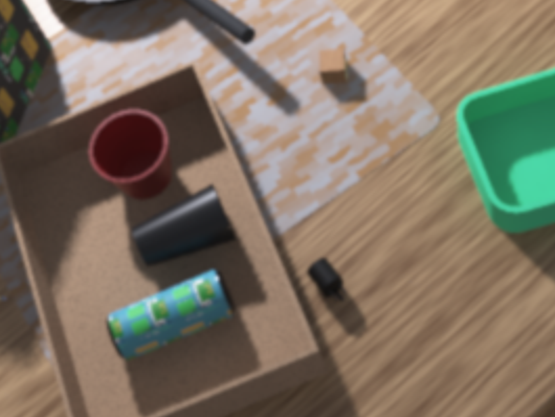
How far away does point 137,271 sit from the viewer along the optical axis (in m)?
1.255

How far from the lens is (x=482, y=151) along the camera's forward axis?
1.248m

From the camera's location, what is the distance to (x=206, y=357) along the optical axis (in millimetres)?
1200

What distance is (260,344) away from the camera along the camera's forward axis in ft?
3.923

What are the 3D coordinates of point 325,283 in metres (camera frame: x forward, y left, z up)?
(1.178, -0.050, -0.079)

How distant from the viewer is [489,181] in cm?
117.8

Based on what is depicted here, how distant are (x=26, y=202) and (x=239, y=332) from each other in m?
0.316

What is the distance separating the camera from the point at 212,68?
4.451ft

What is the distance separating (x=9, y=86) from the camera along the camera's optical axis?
1.324m

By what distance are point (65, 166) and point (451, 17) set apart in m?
0.500

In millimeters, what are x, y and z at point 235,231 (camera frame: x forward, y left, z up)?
(1256, 48, -26)

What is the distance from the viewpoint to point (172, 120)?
4.367ft

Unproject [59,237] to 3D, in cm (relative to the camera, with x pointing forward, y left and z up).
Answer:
(128.9, 25.7, -3.5)

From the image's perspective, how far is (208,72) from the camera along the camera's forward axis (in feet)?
4.446
